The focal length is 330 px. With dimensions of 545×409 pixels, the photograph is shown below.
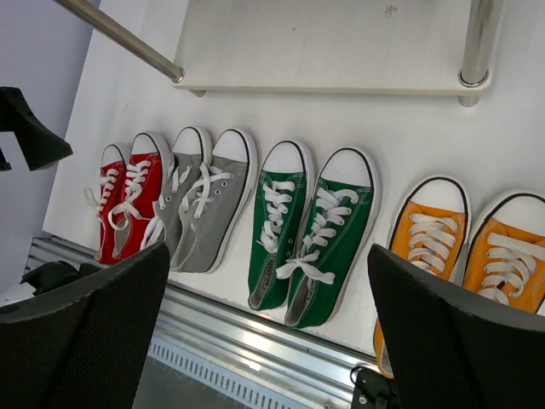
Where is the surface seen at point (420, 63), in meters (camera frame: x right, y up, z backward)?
(0.180, 0.173, -0.407)

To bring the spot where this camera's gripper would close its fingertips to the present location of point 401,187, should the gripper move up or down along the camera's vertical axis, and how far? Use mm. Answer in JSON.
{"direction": "up", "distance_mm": 40}

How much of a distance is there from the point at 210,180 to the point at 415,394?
457mm

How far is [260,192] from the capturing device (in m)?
0.519

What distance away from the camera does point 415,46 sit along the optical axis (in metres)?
0.412

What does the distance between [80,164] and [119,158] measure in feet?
0.627

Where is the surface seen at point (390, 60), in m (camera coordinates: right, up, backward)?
(0.149, 0.183, -0.424)

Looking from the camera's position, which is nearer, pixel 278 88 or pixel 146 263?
pixel 146 263

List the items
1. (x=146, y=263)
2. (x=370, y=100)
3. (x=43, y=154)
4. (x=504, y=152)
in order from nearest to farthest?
(x=146, y=263), (x=43, y=154), (x=504, y=152), (x=370, y=100)

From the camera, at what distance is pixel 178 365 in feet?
1.918

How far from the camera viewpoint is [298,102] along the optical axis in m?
0.547

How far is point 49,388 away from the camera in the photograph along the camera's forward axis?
72 mm

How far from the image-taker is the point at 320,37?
47.3 cm

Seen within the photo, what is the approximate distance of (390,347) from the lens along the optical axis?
0.385ft

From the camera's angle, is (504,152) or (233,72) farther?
(233,72)

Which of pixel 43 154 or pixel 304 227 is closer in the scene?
pixel 43 154

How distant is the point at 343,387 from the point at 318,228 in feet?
0.741

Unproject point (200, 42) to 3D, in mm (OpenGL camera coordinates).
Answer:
(-127, 281, -575)

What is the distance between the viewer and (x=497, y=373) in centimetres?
6.3

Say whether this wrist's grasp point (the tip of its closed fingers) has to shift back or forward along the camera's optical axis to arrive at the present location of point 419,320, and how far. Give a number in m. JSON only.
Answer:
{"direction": "back", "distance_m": 0.055}

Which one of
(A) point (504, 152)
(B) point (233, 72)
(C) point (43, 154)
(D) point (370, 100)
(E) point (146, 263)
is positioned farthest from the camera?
(B) point (233, 72)

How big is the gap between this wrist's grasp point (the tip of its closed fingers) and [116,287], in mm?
68

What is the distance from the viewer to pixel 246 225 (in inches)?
22.09

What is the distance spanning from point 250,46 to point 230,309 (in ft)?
1.403

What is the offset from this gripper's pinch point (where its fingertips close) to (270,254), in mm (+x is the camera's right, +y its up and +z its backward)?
(-2, -54, -332)

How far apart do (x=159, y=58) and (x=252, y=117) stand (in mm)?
176

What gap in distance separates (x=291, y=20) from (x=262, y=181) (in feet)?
0.811
